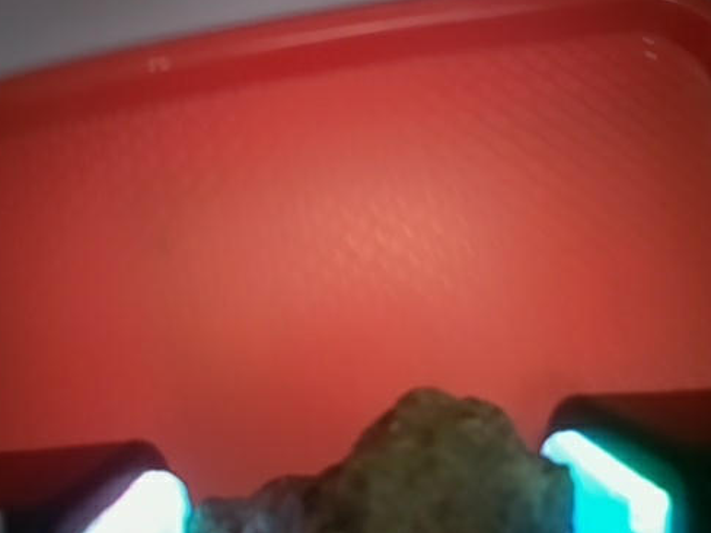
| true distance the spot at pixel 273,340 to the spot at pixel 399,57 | 12.7 centimetres |
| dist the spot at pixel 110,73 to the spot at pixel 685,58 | 24.4 centimetres |
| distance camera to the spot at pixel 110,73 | 18.7 centimetres |
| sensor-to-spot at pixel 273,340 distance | 19.5 centimetres |
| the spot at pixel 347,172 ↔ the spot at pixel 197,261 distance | 7.1 centimetres |
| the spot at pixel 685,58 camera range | 20.1 centimetres |
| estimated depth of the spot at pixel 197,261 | 19.4 centimetres |
